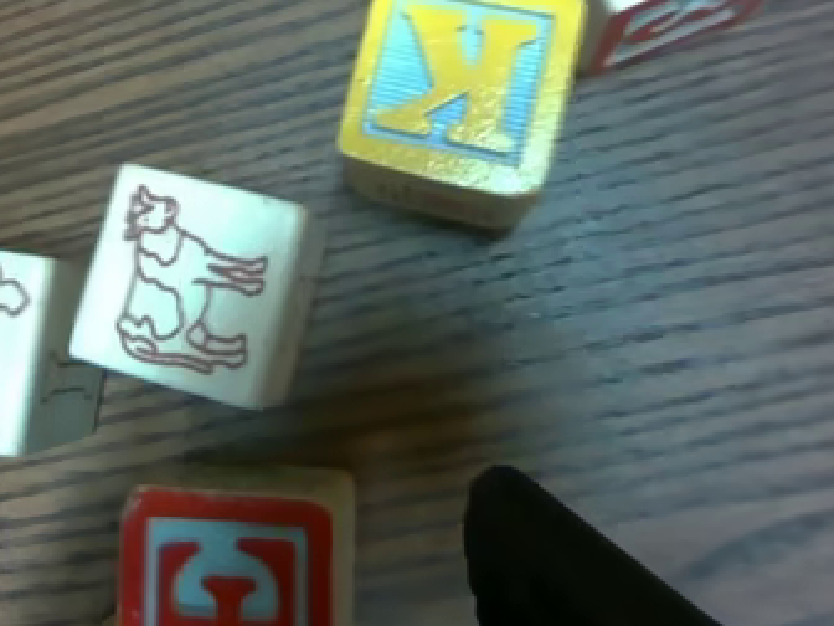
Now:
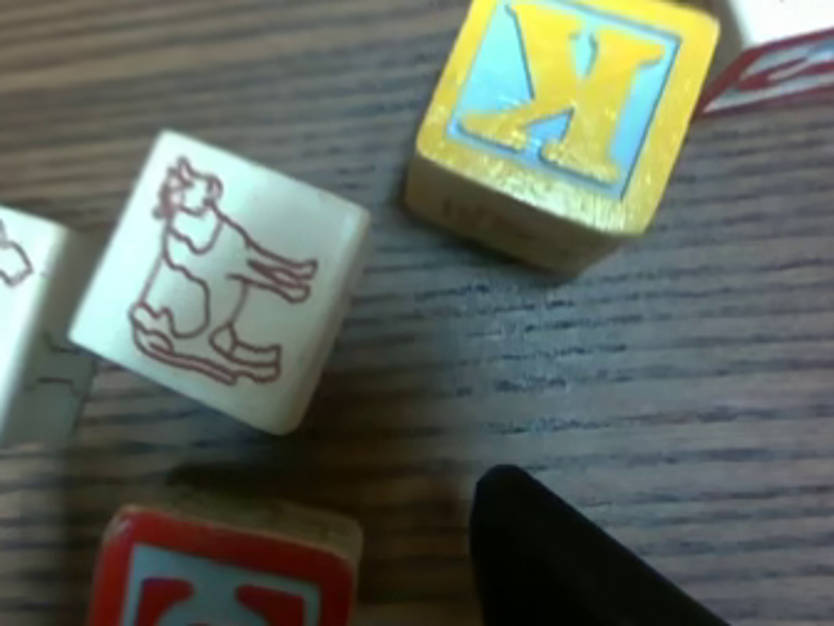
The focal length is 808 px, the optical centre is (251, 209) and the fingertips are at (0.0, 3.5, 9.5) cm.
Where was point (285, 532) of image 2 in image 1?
[273, 489]
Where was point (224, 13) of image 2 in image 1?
[172, 40]
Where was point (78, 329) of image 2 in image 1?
[75, 344]
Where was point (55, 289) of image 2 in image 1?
[53, 313]
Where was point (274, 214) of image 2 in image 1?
[225, 222]
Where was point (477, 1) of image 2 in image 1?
[374, 9]
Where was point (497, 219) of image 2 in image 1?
[424, 195]
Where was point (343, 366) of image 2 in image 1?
[318, 340]
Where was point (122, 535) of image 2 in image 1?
[137, 511]
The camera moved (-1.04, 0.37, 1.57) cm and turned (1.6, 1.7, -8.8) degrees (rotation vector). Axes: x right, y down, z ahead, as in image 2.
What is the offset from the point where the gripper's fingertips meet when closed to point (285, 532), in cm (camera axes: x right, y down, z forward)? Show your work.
In image 1: (273, 489)
Lens distortion: small
With the camera's turn undone = (273, 489) rotated by (-1.6, -1.7, 8.8) degrees = (204, 513)
Parallax in x = 204 - 285 = -81 px
Pixels from centre = 204 - 251 = -47 px
Depth = (focal length * move right - pixels from centre * move ahead) / parallax = (808 * (-1.04) - (-47) * 1.57) / (-81) = (-840.32 - (-73.79)) / (-81) = -766.53 / (-81) = 9.5 cm
Right of the camera = (x - centre x) * depth / focal length = (285 - 251) * 9.5 / 808 = 0.4 cm
Down from the camera = (y - centre y) * depth / focal length = (532 - 209) * 9.5 / 808 = 3.8 cm
From the fingertips = (right, down, depth) - fingertips = (0.4, 3.8, 9.5) - (0.0, 3.5, 9.5) = (0.4, 0.3, 0.0) cm
Between the fingers? yes
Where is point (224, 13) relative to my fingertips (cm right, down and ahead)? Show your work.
In image 1: (172, 40)
Lens distortion: small
With the camera's turn undone = (172, 40) rotated by (-1.6, -1.7, 8.8) degrees = (173, 51)
Parallax in x = 173 - 224 = -51 px
Pixels from centre = 173 - 251 = -78 px
Depth = (focal length * move right - pixels from centre * move ahead) / parallax = (808 * (-1.04) - (-78) * 1.57) / (-51) = (-840.32 - (-122.46)) / (-51) = -717.86 / (-51) = 14.1 cm
Right of the camera = (x - centre x) * depth / focal length = (224 - 251) * 14.1 / 808 = -0.5 cm
Down from the camera = (y - centre y) * depth / focal length = (13 - 209) * 14.1 / 808 = -3.4 cm
From the fingertips = (right, down, depth) - fingertips = (-0.5, -3.4, 14.1) - (0.0, 3.5, 9.5) = (-0.5, -6.9, 4.6) cm
Between the fingers? no
